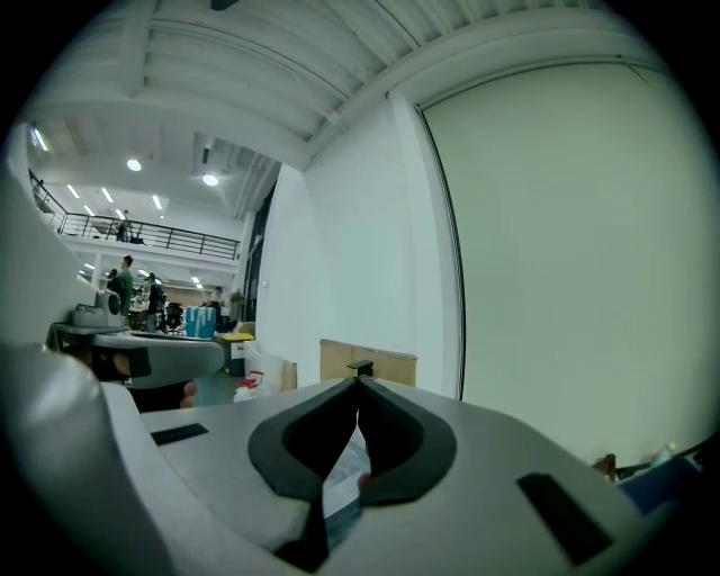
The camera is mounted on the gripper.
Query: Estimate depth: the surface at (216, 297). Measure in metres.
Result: ~4.23 m
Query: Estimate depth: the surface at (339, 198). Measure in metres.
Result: ~1.08 m
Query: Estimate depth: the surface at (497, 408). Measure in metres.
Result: ~0.47 m
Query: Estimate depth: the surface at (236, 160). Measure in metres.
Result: ~3.51 m
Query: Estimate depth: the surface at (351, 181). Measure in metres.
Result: ~1.02 m
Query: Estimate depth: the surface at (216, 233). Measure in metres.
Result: ~4.84 m
